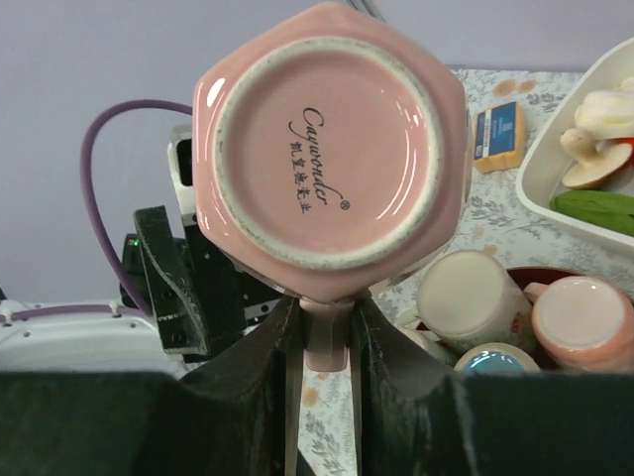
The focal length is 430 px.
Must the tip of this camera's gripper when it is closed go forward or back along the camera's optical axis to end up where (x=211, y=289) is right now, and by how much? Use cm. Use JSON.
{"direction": "forward", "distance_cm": 16.7}

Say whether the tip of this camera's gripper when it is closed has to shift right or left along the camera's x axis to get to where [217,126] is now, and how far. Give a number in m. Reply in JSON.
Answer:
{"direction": "left", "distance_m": 0.025}

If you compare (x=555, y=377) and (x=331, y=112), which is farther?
(x=331, y=112)

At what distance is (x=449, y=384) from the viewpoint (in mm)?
36

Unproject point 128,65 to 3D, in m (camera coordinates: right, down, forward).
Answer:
(-0.304, -0.277, 0.698)

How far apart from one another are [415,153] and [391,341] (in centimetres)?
4.1

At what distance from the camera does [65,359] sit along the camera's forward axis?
421 mm

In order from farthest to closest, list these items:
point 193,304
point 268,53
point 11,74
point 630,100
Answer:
1. point 11,74
2. point 630,100
3. point 193,304
4. point 268,53

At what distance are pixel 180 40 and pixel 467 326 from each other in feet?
2.094

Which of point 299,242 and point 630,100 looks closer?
point 299,242

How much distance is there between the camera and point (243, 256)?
0.097m

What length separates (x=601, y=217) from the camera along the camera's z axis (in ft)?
1.480

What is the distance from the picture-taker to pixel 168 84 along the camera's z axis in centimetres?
73.9

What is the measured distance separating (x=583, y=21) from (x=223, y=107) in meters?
0.669

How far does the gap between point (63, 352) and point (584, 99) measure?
2.115 feet

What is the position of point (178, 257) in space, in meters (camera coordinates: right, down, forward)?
(-0.091, 0.013, 0.284)

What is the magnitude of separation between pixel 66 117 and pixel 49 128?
0.102ft

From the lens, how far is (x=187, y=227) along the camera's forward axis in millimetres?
327

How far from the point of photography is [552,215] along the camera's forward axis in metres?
0.458

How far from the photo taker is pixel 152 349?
1.411ft

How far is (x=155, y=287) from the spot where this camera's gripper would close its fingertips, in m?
0.186

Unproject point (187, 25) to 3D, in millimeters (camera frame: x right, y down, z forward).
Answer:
(-215, -354, 719)

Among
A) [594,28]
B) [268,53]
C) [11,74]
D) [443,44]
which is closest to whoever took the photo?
[268,53]

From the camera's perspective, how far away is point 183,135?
32.0cm

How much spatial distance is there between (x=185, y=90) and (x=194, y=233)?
20.28 inches

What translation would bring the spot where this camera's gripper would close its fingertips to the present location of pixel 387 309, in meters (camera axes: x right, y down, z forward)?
(0.103, 0.088, 0.492)
